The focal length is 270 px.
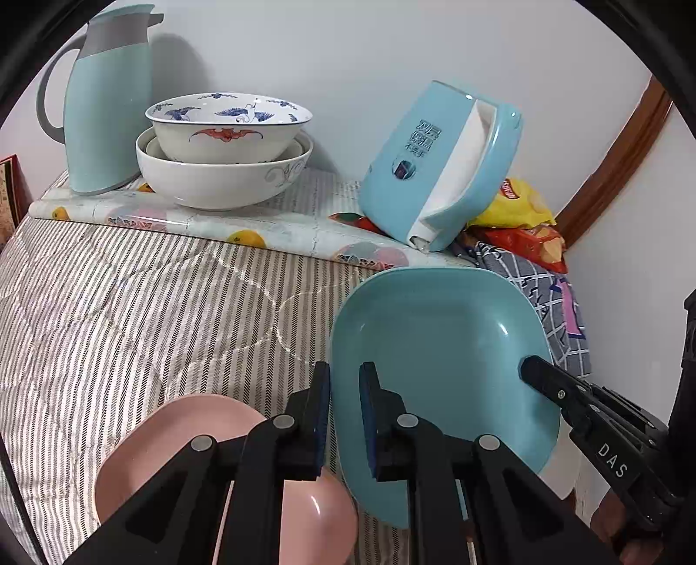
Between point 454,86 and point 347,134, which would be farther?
point 347,134

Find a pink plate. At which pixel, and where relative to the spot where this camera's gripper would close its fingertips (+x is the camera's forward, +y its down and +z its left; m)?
(190, 417), offset (-0.001, 0.033, 0.091)

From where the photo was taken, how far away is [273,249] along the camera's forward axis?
0.24 m

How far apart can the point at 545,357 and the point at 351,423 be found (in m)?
0.13

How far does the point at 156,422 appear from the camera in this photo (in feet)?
0.38

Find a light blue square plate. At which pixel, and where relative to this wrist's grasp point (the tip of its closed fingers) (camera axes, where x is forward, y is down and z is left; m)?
(440,348), offset (0.026, -0.006, -0.060)

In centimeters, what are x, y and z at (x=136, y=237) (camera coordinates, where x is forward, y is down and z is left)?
(20.1, -6.5, 20.6)

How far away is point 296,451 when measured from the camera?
67 mm

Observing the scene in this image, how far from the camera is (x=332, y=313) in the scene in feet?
0.78

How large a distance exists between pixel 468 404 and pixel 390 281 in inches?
3.64

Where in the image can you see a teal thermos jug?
(109,100)

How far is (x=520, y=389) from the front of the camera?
0.14 metres

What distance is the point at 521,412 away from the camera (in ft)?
0.45

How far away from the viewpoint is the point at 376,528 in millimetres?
144

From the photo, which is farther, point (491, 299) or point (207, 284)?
point (207, 284)

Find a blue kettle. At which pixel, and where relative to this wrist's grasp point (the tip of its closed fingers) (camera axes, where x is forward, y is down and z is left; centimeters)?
(440, 165), offset (10.3, -17.3, -9.8)

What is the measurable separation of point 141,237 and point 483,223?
435 millimetres

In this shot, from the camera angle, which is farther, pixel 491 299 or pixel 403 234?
pixel 403 234

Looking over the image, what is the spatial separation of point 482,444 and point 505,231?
15.42 inches

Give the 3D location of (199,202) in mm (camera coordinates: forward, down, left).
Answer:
(199, -88, 127)

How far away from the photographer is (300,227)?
0.803 ft
